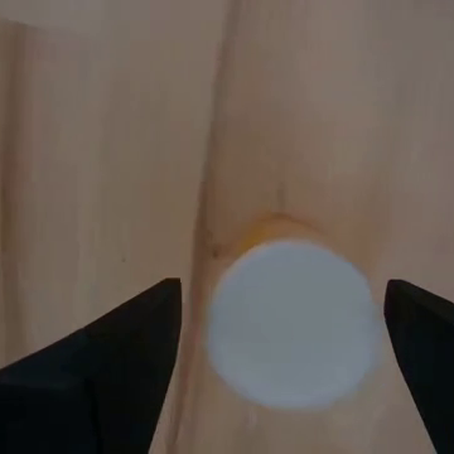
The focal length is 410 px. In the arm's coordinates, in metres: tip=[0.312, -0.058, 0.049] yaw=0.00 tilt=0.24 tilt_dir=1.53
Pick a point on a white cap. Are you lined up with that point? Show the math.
White cap: at (289, 323)
Spot straight below the gripper: (291, 302)
Gap right in the picture: about -0.001 m
Gap up in the picture: about -0.003 m
Picture right, in the arm's axes = (cos(yaw), sin(yaw)) = (cos(0.00), sin(0.00)) = (1.000, 0.000)
Picture up, in the arm's axes = (-sin(yaw), cos(yaw)) = (0.000, 1.000)
Move = gap right * picture right + gap up * picture up = -0.001 * (1.000, 0.000) + (-0.003) * (0.000, 1.000) = (-0.001, -0.003) m
New position = tip + move = (0.312, -0.058) + (-0.001, -0.003) = (0.311, -0.061) m
Length of the move = sqrt((-0.001)^2 + (-0.003)^2) = 0.003 m
Lined up (within 0.02 m)? 0.003 < 0.02, so yes
